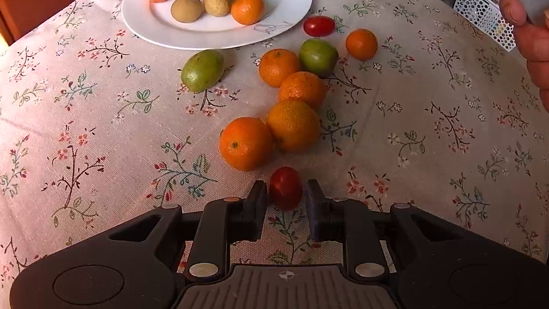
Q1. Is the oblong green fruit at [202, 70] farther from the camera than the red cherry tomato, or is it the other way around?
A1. The oblong green fruit.

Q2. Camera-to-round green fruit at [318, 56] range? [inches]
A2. Approx. 8.7 inches.

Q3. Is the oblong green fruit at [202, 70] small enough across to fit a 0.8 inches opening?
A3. No.

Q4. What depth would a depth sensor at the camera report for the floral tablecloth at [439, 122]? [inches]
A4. Approx. 9.0 inches.

